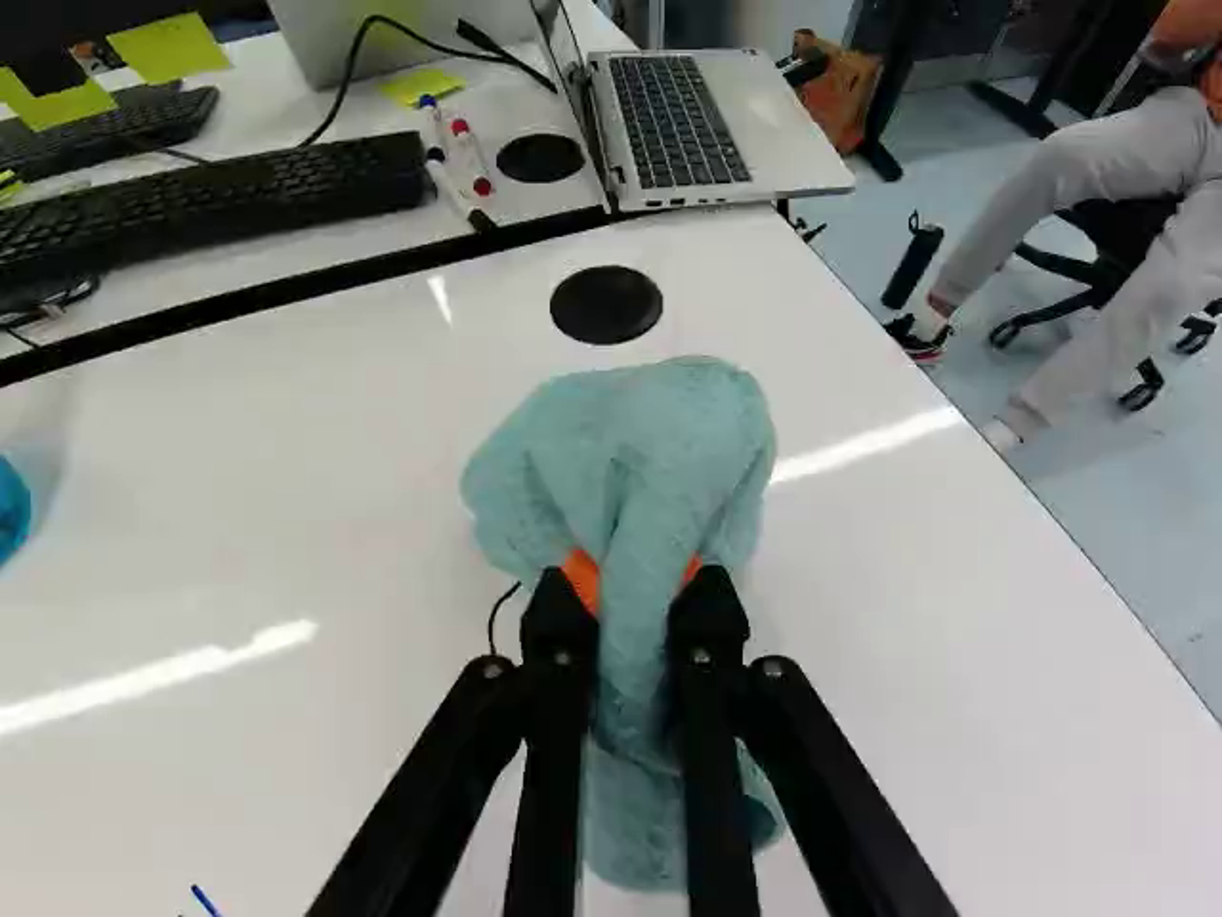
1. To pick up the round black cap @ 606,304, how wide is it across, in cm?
9.0 centimetres
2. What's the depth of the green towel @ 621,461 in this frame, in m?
0.132 metres
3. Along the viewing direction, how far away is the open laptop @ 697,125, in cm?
46.5 centimetres
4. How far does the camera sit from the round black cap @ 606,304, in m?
0.365 metres
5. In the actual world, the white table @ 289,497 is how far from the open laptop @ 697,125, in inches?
19.8 inches
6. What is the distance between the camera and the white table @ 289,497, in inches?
11.2 inches
